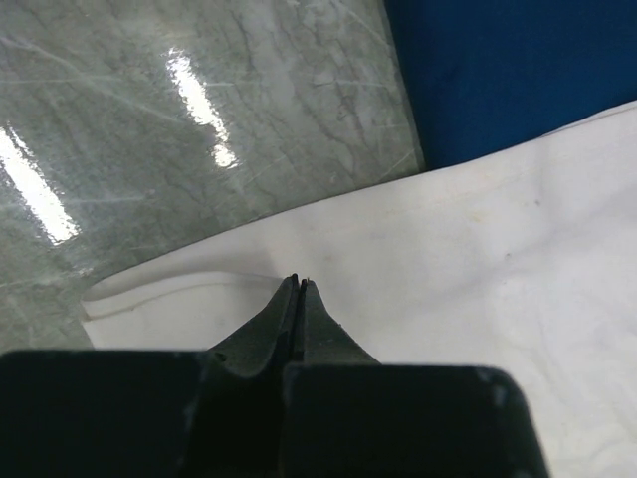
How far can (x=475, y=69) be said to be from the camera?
19.1cm

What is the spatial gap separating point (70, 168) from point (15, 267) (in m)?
0.051

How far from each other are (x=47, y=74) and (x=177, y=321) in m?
0.125

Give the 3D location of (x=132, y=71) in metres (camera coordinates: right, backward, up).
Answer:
(-0.082, -0.172, 0.076)

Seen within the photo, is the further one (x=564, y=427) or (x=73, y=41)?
(x=564, y=427)

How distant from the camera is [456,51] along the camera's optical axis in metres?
0.188

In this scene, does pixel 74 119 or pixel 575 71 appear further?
pixel 575 71

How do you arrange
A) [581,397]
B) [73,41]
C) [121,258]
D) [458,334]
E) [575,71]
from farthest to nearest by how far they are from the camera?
[581,397]
[458,334]
[575,71]
[121,258]
[73,41]

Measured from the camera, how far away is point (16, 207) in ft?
0.557

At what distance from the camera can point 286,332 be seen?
0.093 m

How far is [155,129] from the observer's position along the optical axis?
18.0 centimetres

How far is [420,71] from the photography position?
0.647ft

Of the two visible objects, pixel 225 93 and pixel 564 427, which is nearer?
pixel 225 93

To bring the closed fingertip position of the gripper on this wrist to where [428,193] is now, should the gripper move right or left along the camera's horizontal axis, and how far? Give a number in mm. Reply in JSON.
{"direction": "right", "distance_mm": 66}

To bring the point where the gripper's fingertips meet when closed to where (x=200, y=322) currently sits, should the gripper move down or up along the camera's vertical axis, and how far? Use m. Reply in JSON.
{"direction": "down", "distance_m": 0.024}

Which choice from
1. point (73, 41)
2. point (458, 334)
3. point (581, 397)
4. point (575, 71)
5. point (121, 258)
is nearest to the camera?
point (73, 41)

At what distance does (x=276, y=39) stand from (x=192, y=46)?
0.040 metres

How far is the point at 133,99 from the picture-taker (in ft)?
0.574

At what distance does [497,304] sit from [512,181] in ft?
0.319

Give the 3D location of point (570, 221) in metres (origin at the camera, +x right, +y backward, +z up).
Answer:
(0.159, -0.242, 0.013)

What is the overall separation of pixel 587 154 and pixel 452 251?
0.098 meters

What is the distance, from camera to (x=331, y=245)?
0.709ft

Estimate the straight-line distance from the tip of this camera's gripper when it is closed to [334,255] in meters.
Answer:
0.071

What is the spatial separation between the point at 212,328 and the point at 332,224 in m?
0.085

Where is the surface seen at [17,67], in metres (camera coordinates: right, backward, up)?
(-0.124, -0.159, 0.072)

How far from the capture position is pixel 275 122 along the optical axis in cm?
19.7

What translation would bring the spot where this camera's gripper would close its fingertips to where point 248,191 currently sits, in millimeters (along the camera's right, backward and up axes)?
(-29, -51, 43)
